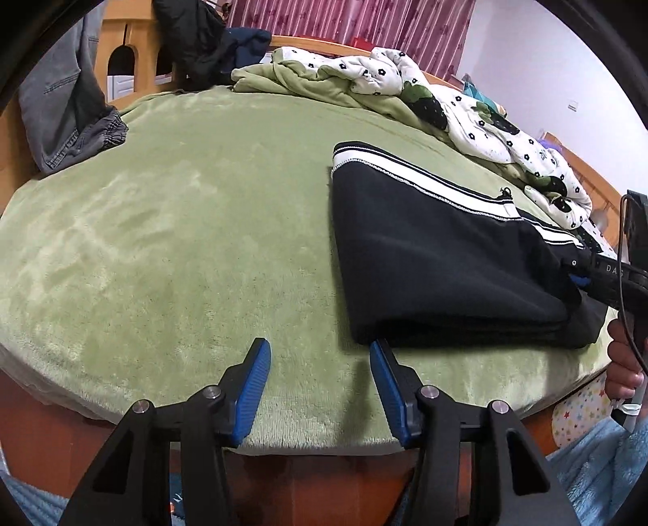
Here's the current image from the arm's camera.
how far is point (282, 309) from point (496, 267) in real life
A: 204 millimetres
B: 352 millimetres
A

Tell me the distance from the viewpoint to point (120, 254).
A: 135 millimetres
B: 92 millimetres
A

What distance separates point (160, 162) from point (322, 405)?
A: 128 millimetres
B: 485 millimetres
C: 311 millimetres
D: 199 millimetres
C

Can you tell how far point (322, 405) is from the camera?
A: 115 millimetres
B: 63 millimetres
A

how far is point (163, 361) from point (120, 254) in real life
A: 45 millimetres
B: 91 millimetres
B

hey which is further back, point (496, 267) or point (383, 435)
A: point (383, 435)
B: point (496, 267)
B

